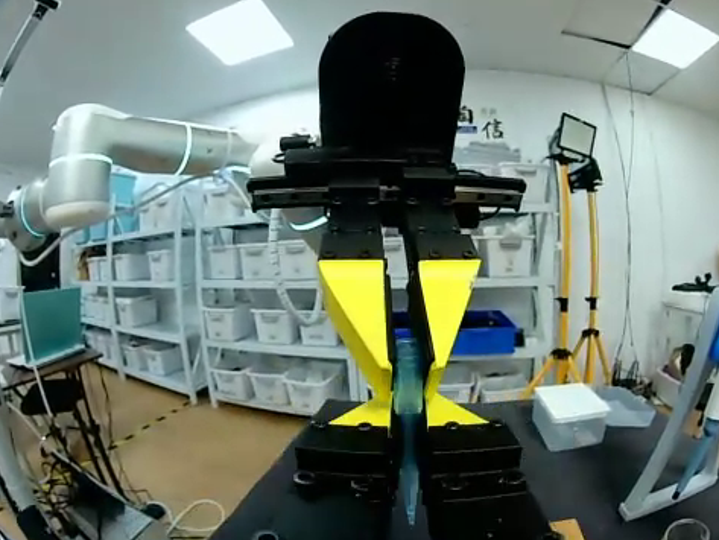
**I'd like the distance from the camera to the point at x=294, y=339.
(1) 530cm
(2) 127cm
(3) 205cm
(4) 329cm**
(3)

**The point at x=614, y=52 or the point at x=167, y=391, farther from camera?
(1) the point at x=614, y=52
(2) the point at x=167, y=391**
(2)

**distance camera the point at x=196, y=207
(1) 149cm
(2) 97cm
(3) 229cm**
(3)

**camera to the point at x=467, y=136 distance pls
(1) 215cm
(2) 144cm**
(1)

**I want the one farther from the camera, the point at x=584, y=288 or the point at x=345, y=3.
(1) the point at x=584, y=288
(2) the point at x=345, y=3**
(1)

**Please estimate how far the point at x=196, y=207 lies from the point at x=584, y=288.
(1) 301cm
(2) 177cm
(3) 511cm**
(1)

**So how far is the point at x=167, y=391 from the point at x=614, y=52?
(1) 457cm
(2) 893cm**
(1)

